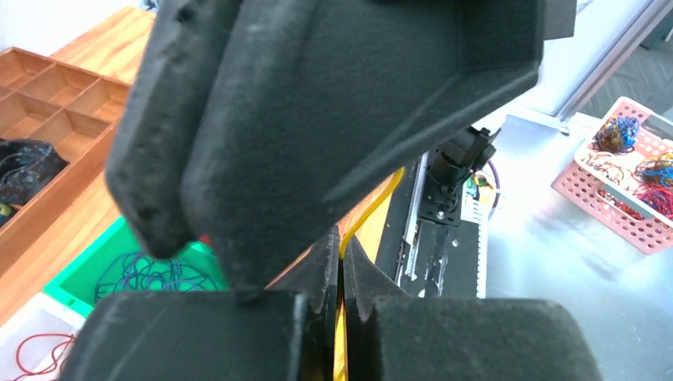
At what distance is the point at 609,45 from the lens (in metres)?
0.646

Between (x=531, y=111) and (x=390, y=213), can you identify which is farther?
(x=531, y=111)

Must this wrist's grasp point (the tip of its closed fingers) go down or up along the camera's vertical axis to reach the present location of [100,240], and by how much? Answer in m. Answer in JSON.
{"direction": "down", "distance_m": 0.034}

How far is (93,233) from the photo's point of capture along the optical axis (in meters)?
0.466

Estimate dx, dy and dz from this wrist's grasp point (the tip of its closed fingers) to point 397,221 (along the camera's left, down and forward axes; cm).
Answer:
(-8.9, 2.7, 40.8)

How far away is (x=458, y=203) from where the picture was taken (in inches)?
23.02

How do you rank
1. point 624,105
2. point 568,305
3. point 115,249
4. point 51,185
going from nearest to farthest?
point 115,249 < point 51,185 < point 568,305 < point 624,105

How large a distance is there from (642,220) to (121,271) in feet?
2.545

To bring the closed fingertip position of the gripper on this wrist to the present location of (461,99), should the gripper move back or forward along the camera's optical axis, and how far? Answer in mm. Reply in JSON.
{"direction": "back", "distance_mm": 90}

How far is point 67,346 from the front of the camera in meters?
0.347

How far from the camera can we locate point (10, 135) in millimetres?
528

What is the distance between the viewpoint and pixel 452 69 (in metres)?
0.064

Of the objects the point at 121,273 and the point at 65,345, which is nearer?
the point at 65,345

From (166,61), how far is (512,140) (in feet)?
2.554

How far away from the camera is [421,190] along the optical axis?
1.944 ft

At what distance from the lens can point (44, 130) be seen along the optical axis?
50.7 cm

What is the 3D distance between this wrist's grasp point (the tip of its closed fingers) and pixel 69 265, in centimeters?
36.5

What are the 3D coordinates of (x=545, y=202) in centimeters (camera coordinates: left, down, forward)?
(-37.4, 1.5, 62.7)

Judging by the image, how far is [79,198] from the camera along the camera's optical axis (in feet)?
1.614

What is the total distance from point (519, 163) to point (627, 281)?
0.265 metres

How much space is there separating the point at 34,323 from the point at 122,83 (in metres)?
0.401

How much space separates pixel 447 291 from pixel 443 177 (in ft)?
0.631

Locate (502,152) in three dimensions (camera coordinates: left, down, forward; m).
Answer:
(-0.324, -0.085, 0.689)

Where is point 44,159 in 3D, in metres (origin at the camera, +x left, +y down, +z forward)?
(0.391, -0.046, 0.443)

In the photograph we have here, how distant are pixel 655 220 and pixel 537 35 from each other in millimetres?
653

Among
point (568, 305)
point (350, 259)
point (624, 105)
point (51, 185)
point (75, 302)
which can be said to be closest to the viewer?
point (350, 259)

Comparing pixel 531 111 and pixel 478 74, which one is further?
pixel 531 111
